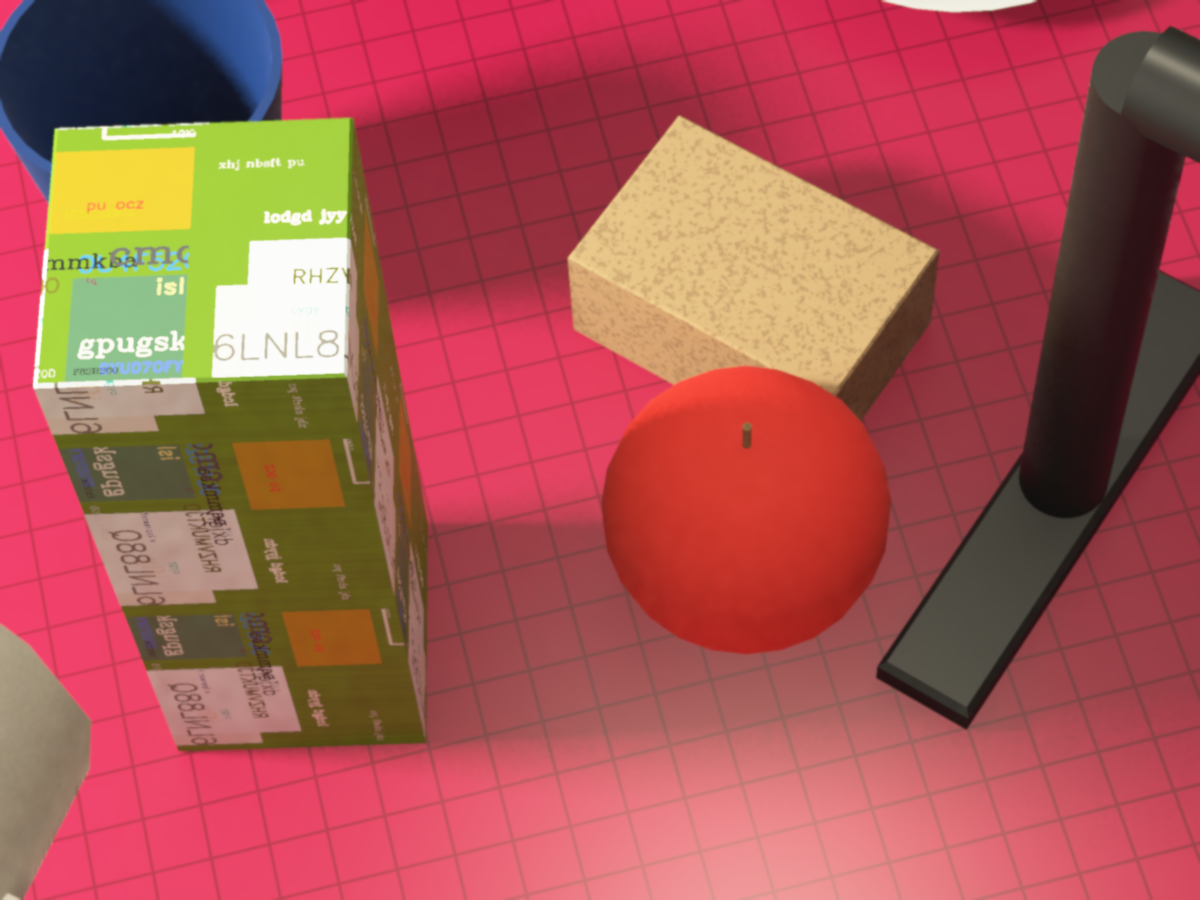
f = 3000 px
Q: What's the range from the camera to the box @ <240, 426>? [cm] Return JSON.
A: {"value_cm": 69.5}
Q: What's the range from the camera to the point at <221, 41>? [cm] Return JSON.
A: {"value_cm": 89.9}
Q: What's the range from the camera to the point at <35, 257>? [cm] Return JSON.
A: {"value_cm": 94.3}
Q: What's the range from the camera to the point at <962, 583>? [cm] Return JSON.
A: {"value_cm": 86.3}
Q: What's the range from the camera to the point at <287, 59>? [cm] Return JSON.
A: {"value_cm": 97.7}
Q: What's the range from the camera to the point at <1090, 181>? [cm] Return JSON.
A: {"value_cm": 72.9}
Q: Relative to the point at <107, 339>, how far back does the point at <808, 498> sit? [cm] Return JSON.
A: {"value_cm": 13.0}
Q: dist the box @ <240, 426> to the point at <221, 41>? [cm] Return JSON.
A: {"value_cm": 23.7}
